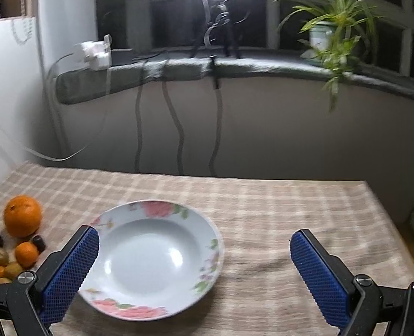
The plate @ (154,257) is how far from the camera, in centimeters? A rough figure will do. 27
Estimate depth: point (60,315). Answer in centimeters. A rough figure will do. 6
Say which is nearer to the lens: point (315,78) or point (128,263). point (128,263)
Range to point (26,30), in centimeters? A rough figure will do. 39
How far into the scene is point (174,163), counting from the camera, in centimeters? A rough figure will do. 57
How far from the camera would you say point (77,53) is, in centimeters? A rough figure will do. 47
